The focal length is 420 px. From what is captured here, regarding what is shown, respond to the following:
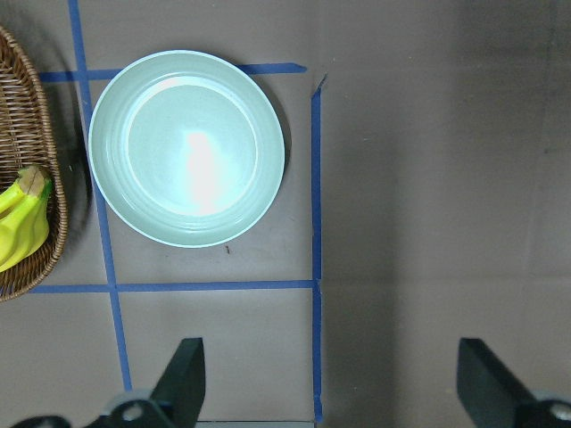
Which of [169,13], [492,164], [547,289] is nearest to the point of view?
[169,13]

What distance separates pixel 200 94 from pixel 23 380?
1.427 ft

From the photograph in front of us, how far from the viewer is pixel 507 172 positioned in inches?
17.87

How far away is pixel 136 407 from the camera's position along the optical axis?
0.100 m

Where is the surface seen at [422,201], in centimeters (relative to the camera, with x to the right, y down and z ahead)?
(14.4, -1.3, 46.4)

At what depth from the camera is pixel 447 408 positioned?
1.791 feet

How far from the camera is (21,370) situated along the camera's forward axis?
0.530m

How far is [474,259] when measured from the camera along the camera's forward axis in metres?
0.484

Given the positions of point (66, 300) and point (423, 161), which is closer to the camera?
point (423, 161)

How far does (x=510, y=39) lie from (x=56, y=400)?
68.6 centimetres

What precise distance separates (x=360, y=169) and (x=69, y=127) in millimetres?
315

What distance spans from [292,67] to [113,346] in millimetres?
398

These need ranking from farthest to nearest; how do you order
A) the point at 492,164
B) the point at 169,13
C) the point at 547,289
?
the point at 547,289 → the point at 492,164 → the point at 169,13

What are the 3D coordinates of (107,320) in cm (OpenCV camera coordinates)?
(-22.7, 13.1, 51.0)

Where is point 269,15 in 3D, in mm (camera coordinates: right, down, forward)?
(-23, -195, 410)

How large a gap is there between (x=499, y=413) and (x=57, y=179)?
0.427 metres

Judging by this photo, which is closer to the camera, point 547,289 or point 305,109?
point 305,109

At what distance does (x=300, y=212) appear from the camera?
1.538 feet

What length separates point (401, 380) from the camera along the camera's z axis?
53.3cm

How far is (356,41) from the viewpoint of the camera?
0.416 metres

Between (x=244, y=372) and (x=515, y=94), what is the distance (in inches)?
17.62

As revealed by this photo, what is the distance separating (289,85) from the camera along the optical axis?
429 mm

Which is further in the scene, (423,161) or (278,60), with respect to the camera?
(423,161)
